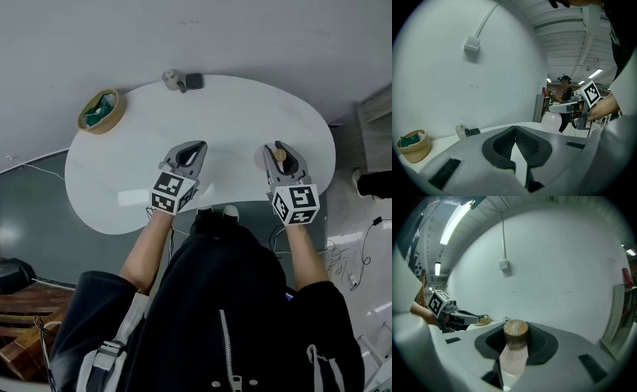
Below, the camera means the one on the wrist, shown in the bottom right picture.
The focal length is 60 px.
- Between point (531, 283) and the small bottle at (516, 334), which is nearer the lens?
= small bottle at (516, 334)
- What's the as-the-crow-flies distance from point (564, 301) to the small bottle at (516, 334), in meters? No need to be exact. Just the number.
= 0.46
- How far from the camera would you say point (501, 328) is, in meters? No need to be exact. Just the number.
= 0.08
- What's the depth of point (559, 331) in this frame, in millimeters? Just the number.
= 332
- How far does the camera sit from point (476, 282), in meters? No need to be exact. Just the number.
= 0.71
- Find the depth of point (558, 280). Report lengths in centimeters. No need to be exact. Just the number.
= 36
